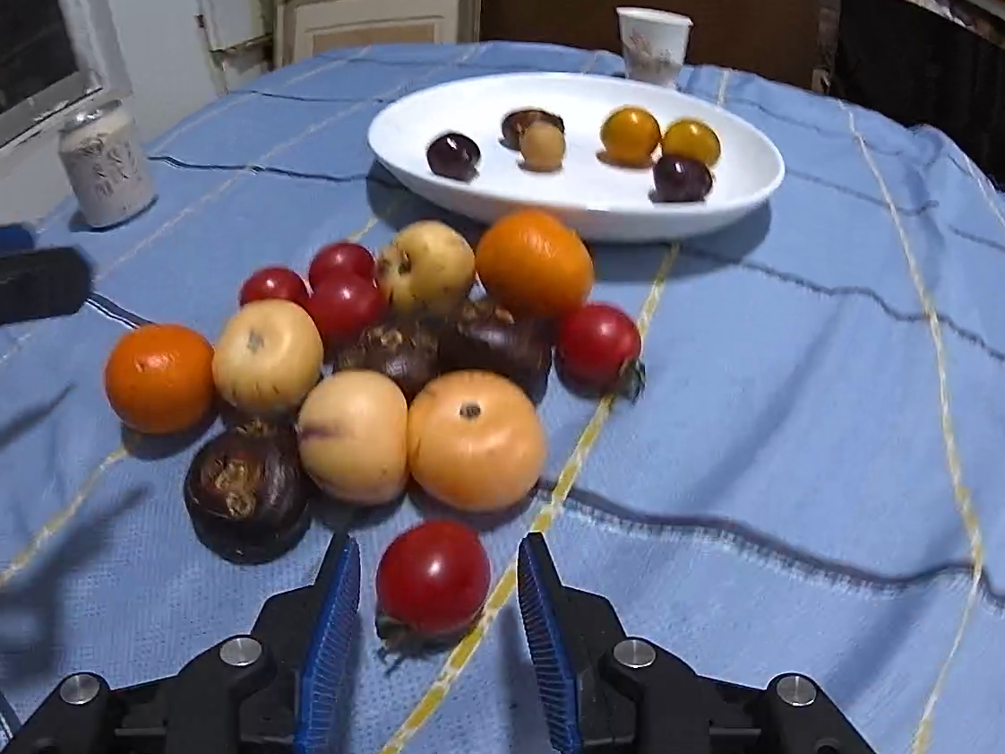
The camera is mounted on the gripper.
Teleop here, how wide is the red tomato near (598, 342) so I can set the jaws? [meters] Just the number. 0.030
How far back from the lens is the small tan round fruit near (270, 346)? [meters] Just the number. 0.187
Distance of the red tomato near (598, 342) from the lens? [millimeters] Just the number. 187
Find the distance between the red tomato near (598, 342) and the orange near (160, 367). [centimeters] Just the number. 15.7
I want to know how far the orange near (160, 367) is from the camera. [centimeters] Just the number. 18.2
